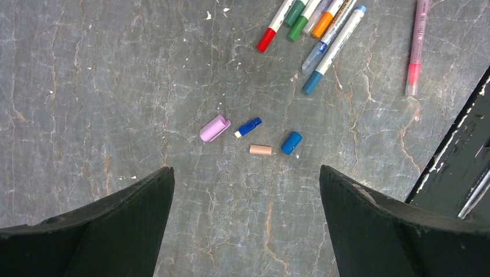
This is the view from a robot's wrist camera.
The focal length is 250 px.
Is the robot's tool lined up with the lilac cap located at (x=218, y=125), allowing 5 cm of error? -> no
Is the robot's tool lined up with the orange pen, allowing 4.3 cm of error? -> no
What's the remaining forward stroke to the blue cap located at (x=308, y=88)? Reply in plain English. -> Along the tool axis, the blue cap located at (x=308, y=88) sits beyond the tool tip by 17.8 cm.
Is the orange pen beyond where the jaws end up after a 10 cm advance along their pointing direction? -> yes
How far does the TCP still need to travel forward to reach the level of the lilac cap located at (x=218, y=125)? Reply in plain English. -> Along the tool axis, the lilac cap located at (x=218, y=125) sits beyond the tool tip by 15.0 cm.
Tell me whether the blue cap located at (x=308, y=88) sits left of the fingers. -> no
